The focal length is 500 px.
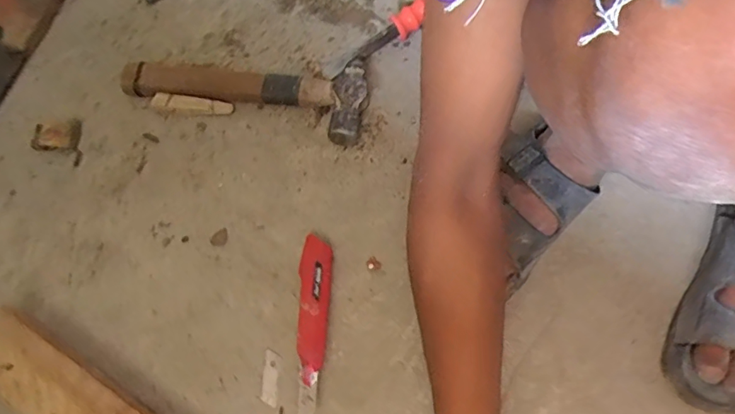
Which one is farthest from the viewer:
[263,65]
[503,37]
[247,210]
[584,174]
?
[263,65]

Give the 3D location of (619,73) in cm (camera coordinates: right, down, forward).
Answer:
(6.8, -3.6, 13.5)

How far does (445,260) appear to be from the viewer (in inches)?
14.37

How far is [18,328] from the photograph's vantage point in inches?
18.89

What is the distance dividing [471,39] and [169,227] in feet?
1.295

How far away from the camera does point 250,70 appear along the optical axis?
62.6 cm

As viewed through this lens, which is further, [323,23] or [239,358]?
[323,23]

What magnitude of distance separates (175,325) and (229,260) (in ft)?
0.276

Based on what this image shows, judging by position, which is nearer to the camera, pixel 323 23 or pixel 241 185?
pixel 241 185

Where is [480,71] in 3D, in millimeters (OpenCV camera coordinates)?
(70, -84, 309)

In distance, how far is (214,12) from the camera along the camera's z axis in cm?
67.2

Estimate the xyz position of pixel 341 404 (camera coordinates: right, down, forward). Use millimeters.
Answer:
(-25, 189, 479)

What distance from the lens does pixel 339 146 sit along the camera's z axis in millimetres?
590

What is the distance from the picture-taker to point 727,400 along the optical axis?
45.5cm

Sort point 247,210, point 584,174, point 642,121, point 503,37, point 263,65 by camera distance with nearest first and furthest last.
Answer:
point 642,121 → point 503,37 → point 584,174 → point 247,210 → point 263,65

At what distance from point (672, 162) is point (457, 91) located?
197mm

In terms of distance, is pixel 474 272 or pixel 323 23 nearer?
pixel 474 272

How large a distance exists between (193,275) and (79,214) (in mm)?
148

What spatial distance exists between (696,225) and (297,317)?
1.418ft

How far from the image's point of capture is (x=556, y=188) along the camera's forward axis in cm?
48.9

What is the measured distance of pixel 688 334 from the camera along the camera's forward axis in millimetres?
472

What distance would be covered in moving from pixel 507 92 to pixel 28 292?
504mm

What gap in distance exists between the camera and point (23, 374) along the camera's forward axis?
45.8 cm
